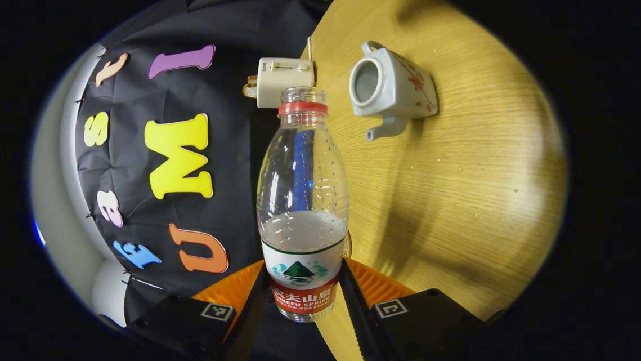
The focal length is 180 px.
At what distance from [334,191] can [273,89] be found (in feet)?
1.536

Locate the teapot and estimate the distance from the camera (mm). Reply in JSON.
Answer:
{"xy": [391, 90], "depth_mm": 110}

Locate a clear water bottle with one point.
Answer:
(303, 183)

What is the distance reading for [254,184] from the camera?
580 millimetres

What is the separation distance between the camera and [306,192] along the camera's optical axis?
88mm

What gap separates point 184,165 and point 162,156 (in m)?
0.118

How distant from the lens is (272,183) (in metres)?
0.090

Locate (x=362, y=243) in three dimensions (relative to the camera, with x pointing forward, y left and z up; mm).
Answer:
(286, -74, -122)

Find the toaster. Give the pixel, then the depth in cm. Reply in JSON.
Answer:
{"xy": [284, 81], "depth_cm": 43.7}

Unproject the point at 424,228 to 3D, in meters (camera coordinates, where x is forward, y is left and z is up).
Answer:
(0.166, -0.115, -0.059)

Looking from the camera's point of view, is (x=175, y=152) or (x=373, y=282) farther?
(x=175, y=152)

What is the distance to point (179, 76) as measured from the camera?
0.421m

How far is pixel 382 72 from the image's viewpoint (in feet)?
0.356

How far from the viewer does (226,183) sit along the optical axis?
21.99 inches

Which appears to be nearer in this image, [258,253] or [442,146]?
[442,146]

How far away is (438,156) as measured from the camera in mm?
150

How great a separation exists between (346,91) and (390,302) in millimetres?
381

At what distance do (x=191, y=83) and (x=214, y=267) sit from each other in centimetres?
88.1

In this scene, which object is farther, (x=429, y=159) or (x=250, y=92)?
(x=250, y=92)

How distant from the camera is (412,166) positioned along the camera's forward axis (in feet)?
0.622
